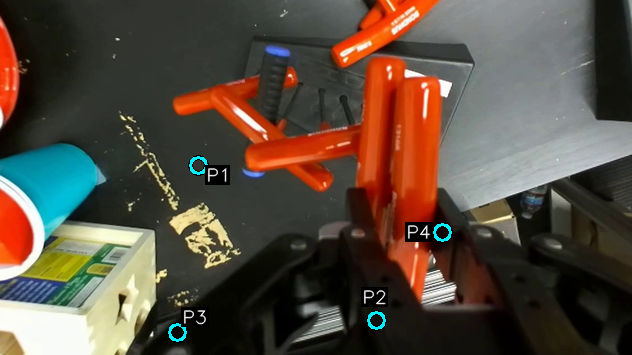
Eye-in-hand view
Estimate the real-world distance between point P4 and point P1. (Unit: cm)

33.6 cm

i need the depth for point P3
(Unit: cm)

8.8 cm

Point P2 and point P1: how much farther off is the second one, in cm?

35.4 cm

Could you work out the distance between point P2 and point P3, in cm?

4.2 cm

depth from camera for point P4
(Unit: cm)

14.9 cm

